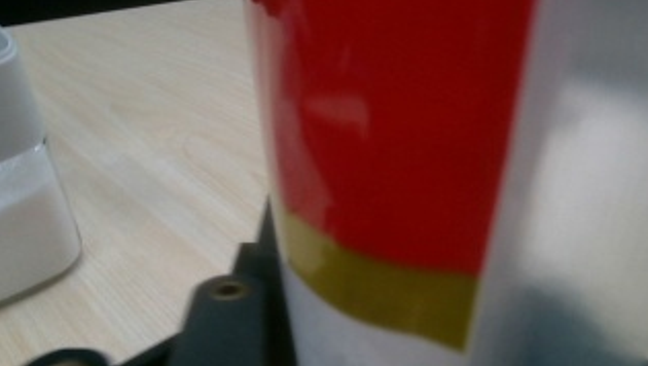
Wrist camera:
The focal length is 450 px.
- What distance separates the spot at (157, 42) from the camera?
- 50.8 cm
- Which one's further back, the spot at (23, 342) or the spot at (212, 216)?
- the spot at (212, 216)
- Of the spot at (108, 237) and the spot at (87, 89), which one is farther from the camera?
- the spot at (87, 89)
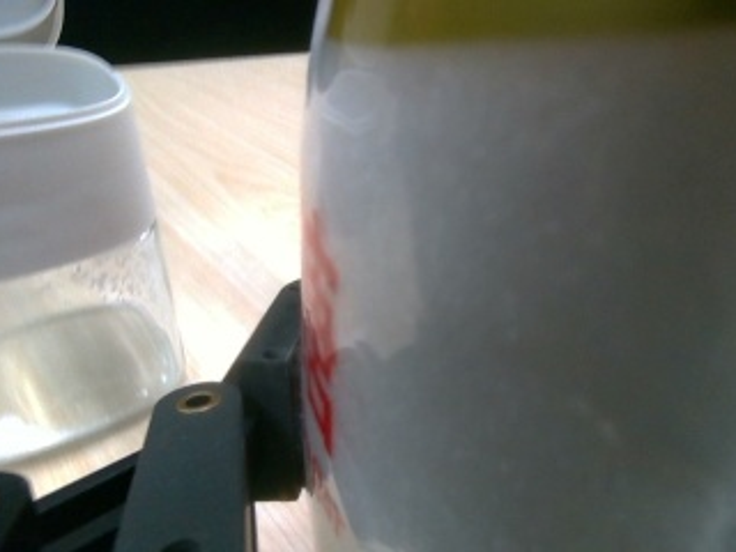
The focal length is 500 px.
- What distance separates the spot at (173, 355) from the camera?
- 20.0 cm
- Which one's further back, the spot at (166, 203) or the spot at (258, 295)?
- the spot at (166, 203)
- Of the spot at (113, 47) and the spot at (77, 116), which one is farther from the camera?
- the spot at (113, 47)
